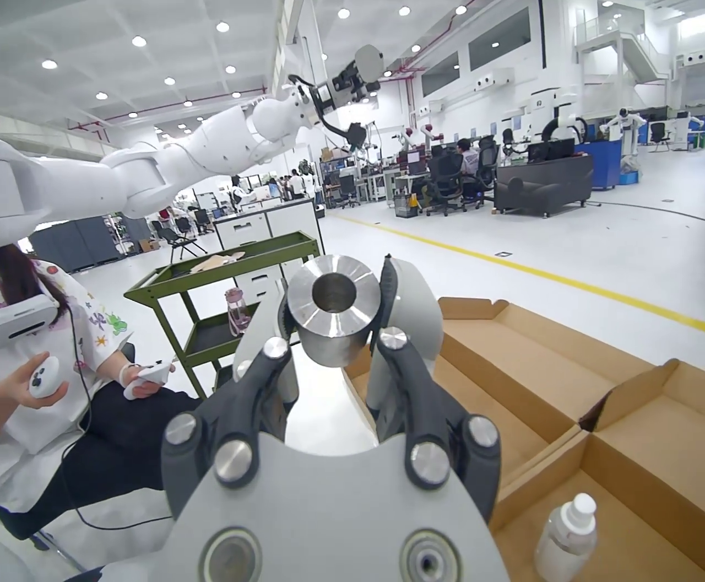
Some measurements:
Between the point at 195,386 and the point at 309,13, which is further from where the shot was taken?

In this photo, of the point at 309,13 and the point at 195,386, the more distant one is the point at 309,13.

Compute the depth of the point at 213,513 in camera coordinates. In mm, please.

In this image, the depth of the point at 213,513 is roughly 49 mm.

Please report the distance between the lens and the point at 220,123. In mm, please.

The point at 220,123 appears at a camera distance of 520 mm.

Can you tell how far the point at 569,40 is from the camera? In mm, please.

The point at 569,40 sits 3719 mm from the camera.

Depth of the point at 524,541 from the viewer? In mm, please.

The point at 524,541 appears at a camera distance of 258 mm.

